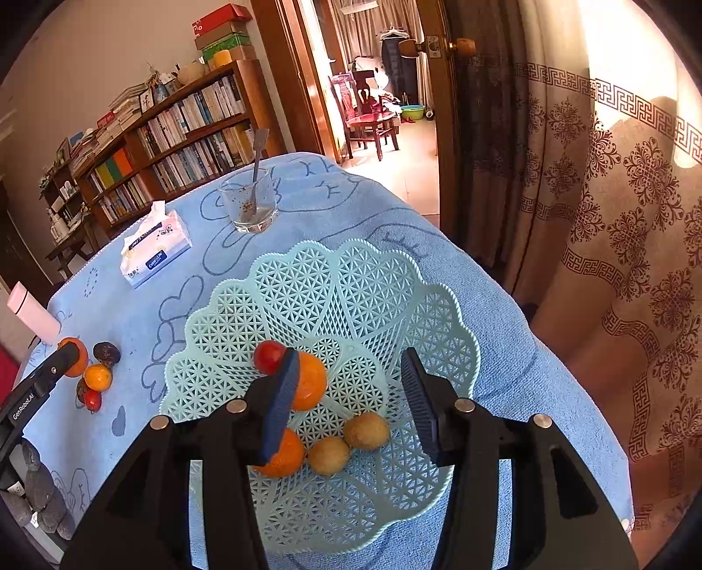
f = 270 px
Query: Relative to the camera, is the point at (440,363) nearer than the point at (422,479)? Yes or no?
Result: No
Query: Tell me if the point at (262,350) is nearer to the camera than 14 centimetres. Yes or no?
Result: No
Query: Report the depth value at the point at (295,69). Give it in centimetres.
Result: 95.2
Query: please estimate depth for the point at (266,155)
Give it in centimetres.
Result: 106.4
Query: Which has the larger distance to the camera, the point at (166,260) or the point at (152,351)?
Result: point at (166,260)
